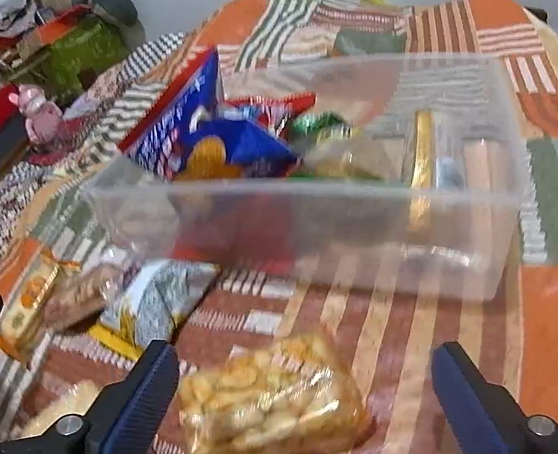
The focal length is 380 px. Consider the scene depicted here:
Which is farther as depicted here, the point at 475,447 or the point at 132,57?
the point at 132,57

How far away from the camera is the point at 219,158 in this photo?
0.618 ft

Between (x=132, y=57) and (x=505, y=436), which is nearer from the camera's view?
(x=505, y=436)

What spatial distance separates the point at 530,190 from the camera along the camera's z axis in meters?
0.21

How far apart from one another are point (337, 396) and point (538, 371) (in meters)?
0.10

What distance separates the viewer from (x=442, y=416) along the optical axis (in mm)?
137

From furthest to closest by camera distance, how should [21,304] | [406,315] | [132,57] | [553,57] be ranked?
1. [132,57]
2. [553,57]
3. [21,304]
4. [406,315]

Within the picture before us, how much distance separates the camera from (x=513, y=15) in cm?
48.3

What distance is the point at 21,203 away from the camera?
0.74 m

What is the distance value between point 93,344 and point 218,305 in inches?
3.94

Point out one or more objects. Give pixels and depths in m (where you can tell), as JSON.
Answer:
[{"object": "yellow-and-white pouch", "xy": [157, 302], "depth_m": 0.209}, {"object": "blue bag", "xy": [215, 150], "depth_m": 0.188}, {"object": "clear plastic bin", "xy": [444, 237]}]

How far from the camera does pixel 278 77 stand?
292 mm

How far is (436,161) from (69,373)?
0.28 meters

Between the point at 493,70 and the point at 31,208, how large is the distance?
55.7cm

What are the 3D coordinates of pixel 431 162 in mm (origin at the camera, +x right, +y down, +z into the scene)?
(85, -37, 202)

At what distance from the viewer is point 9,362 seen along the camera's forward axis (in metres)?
0.26

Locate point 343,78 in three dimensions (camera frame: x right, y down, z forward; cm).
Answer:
(4.7, -11.3, 27.3)

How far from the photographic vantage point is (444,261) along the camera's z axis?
0.16m
